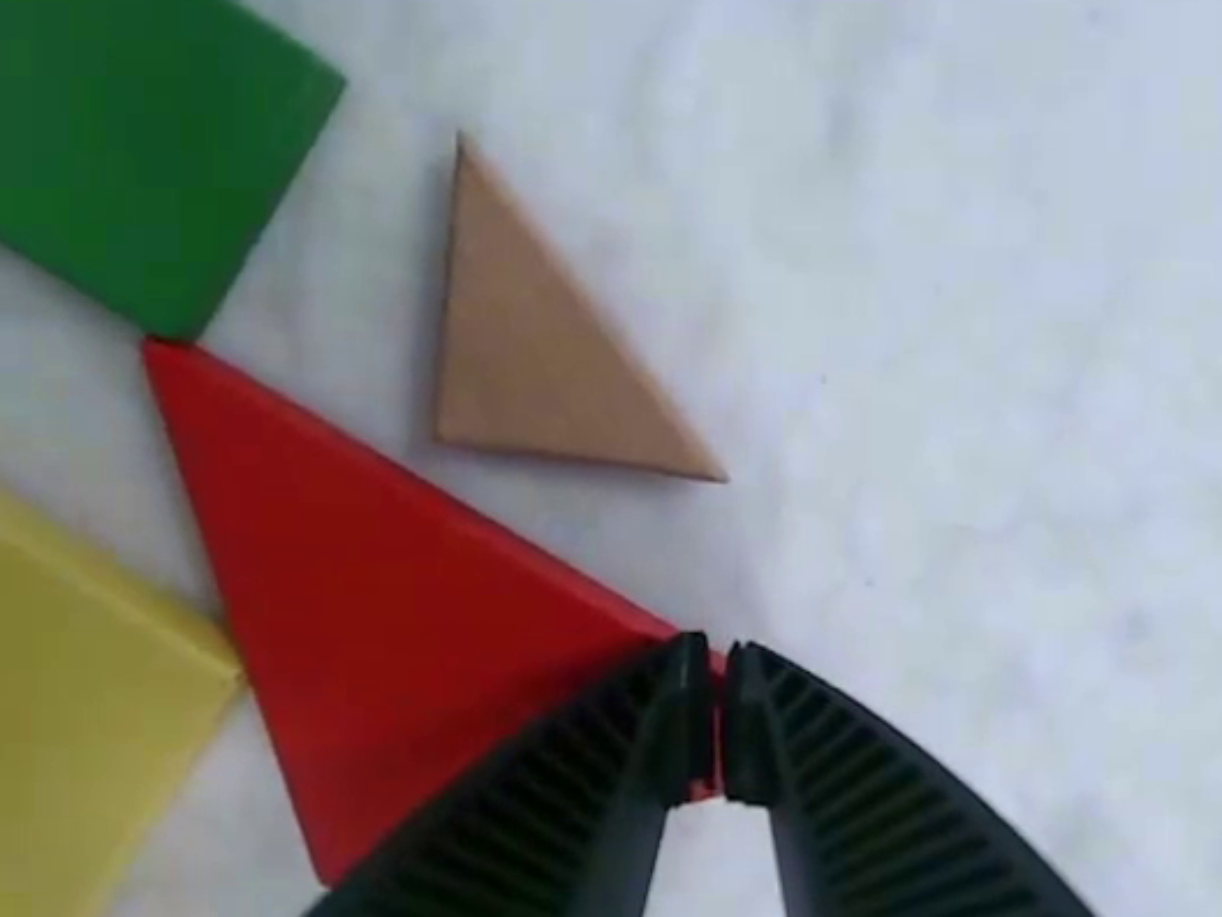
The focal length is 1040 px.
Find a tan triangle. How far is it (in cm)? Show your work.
Pixel: (540, 348)
Opposite edges: (431, 432), (596, 305)
Span in pixels = √((596 − 431)² + (432 − 305)²) = 208 px
Real span ≈ 2.4 cm
Distance from the camera = focal length × real span / span in pixels = 1040 × 2.4 / 208 = 12.0 cm
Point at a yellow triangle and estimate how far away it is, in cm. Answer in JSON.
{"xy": [77, 732], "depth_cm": 12.4}
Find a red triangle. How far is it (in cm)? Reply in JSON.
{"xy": [392, 593], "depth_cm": 12.2}
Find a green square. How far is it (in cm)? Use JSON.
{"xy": [146, 128], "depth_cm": 11.2}
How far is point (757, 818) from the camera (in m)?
0.140
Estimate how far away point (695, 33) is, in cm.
12.4
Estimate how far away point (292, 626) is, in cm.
12.2
